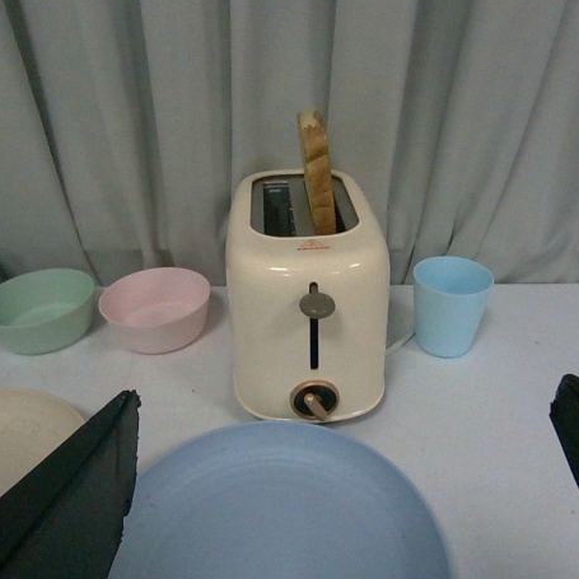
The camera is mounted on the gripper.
> Along the viewing direction, how far away is the light blue plate at (278, 509), in centimeters? No need to be exact. Tell me briefly.
36 cm from the camera.
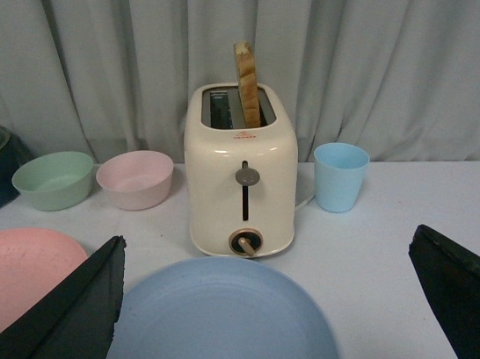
> Along the viewing direction, how far away is the blue plate at (221, 318), in centimeters? No need to be exact. Tell me briefly.
36 cm from the camera.
